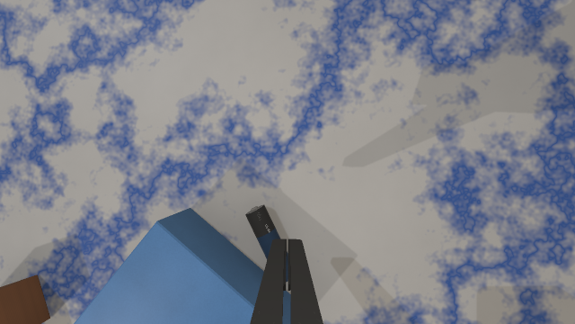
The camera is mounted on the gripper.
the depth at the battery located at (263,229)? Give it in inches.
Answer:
5.4
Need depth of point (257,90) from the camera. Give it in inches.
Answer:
6.0
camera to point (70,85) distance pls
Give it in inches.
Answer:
6.3
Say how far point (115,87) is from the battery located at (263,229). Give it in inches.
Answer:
6.0
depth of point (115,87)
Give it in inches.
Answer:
6.2
